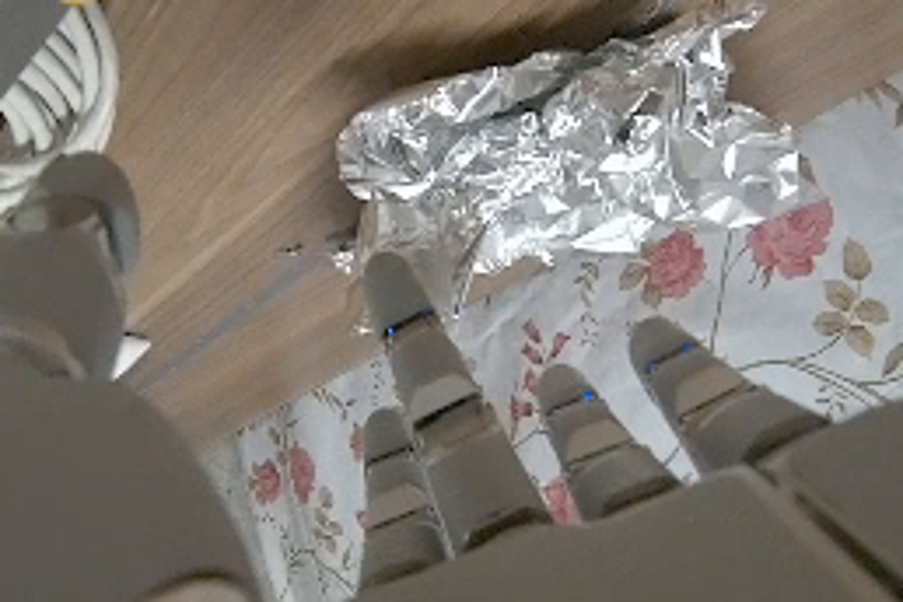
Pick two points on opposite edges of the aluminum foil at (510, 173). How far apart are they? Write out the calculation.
True span ≈ 17.0 cm
Endpoints: (361, 214), (750, 109)
Apparent span = √((750 − 361)² + (214 − 109)²) = 403 px
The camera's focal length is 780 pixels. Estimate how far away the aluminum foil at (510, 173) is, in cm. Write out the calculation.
Distance from the camera = focal length × true span / apparent span = 780 × 17.0 / 403 = 32.9 cm
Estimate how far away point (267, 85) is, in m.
0.297
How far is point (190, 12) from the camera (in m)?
0.247
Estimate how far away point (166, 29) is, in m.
0.249
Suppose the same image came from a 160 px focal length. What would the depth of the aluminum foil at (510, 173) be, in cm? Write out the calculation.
Distance from the camera = focal length × true span / apparent span = 160 × 17.0 / 403 = 6.7 cm
